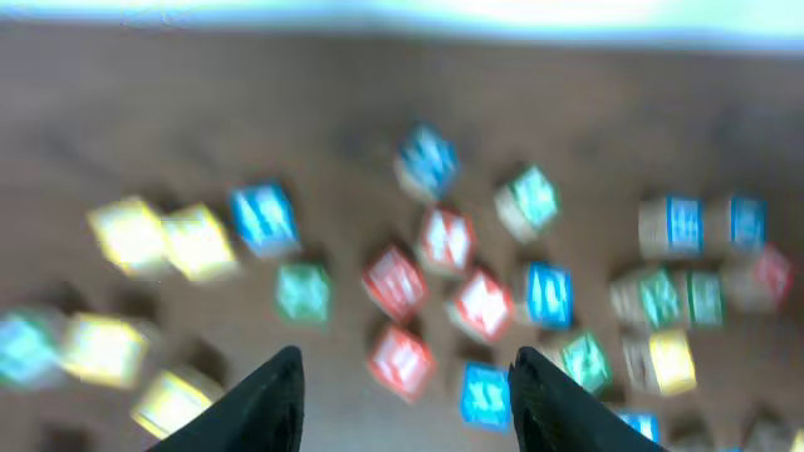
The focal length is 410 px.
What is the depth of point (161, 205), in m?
0.272
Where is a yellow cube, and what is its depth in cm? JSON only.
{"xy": [104, 350], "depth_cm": 22.4}
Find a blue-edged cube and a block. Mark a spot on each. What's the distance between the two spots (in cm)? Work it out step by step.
Blue-edged cube: pixel (266, 227), depth ~ 25.1 cm
Block: pixel (525, 200), depth ~ 28.4 cm
Offset in the image plane ~ 17.0 cm
Depth offset = 28.4 - 25.1 = 3.3 cm
Distance = sqrt(offset in the image plane**2 + depth offset**2) = sqrt(17.0**2 + 3.3**2) = 17.3 cm
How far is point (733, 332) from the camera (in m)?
0.325
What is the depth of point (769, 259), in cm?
30.6
